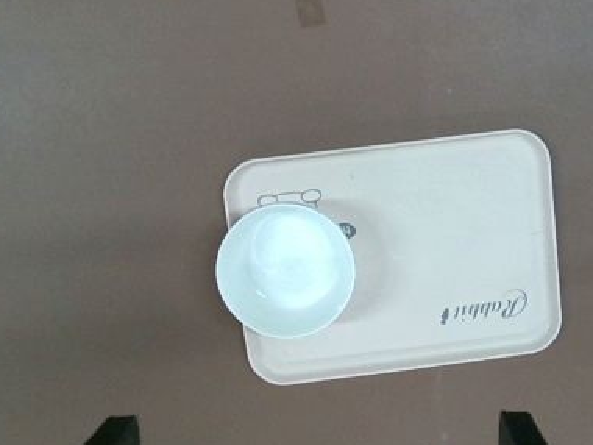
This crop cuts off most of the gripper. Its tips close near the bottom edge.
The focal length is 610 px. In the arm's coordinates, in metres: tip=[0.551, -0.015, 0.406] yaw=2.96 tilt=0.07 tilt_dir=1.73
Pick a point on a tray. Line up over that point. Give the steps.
Tray: pixel (443, 219)
Spot straight below the gripper: (340, 195)
Offset right in the image ≈ 0.098 m
Offset up in the image ≈ -0.025 m
Image right, in the arm's axes = (cos(yaw), sin(yaw)) = (cos(2.96), sin(2.96)) = (-0.984, 0.181)
Image up, in the arm's axes = (-sin(yaw), cos(yaw)) = (-0.181, -0.984)
Move = offset right · image right + offset up · image up = 0.098 · (-0.984, 0.181) + (-0.025) · (-0.181, -0.984) = (-0.092, 0.042) m
Goal = tip + move = (0.551, -0.015) + (-0.092, 0.042) = (0.459, 0.027) m
Length of the move = √((-0.092)² + 0.042²) = 0.101 m
Lined up already (within 0.02 m)? 0.101 ≥ 0.02, so no
